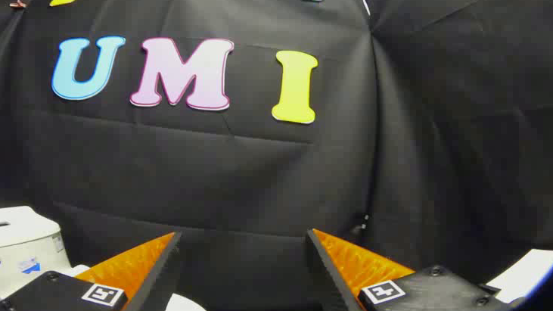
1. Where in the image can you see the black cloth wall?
x=225, y=182
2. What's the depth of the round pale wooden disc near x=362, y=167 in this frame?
This image doesn't seem to have a round pale wooden disc in it.
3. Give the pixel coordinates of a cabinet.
This image doesn't seem to have a cabinet in it.
